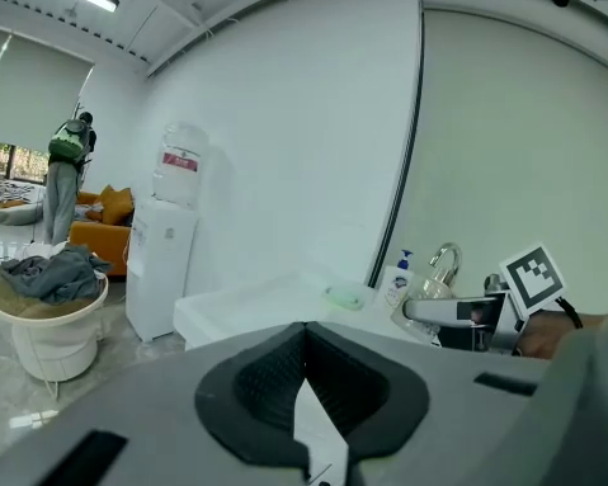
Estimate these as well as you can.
what is distance of the point at (170, 267) to the camera
A rough figure will do. Don't use digits.
nine hundred ninety-four millimetres
What is the depth value of the point at (182, 282)? A rough figure will do. Don't use digits.
one thousand ninety-four millimetres
Depth order question: does the point at (342, 194) come after the point at (204, 171) going away from the camera? Answer yes or no.
no
distance from the point at (456, 231) to the point at (182, 282)? A rough figure will do. Don't use digits.
one thousand four hundred seventy-six millimetres
nearer the camera? the point at (201, 215) or the point at (456, 231)
the point at (456, 231)
does the point at (386, 315) exceed 300 millimetres in distance from the camera
Answer yes or no.
yes
